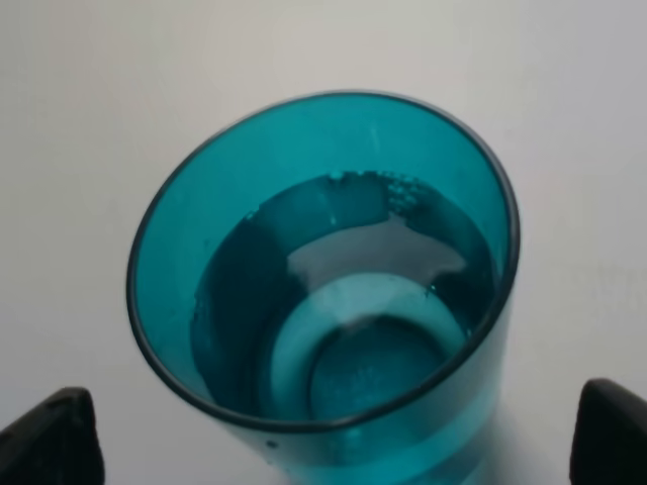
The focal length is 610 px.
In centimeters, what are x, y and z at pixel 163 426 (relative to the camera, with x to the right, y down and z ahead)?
(-5.2, 5.8, 19.7)

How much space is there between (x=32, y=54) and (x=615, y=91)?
26.7 centimetres

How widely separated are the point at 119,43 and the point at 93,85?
1.05 inches

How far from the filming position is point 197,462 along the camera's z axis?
0.622 feet

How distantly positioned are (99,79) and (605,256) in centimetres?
22.9

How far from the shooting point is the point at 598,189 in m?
0.20

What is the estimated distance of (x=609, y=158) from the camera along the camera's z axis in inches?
8.23

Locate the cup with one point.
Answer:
(324, 263)

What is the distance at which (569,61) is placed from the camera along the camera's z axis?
23.2 centimetres

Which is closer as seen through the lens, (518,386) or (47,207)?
(518,386)

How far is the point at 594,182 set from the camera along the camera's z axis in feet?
0.68

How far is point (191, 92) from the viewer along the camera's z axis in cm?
27.0

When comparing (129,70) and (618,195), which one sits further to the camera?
(129,70)

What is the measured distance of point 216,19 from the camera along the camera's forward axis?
290 millimetres

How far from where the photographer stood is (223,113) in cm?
25.9

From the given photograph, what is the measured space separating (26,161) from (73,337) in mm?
96

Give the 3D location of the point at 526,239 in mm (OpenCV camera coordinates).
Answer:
(66, -1, 202)
